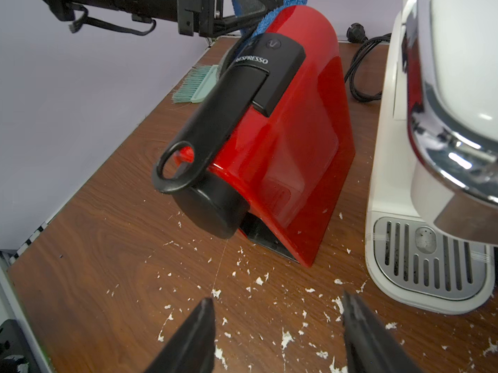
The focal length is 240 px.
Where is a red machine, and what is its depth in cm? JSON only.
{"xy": [264, 158], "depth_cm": 17.2}
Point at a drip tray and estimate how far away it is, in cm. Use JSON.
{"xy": [432, 264], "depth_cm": 23.7}
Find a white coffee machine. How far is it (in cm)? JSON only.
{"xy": [484, 177], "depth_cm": 8.1}
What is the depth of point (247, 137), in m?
0.17
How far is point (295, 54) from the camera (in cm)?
19.5
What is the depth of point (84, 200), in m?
0.51
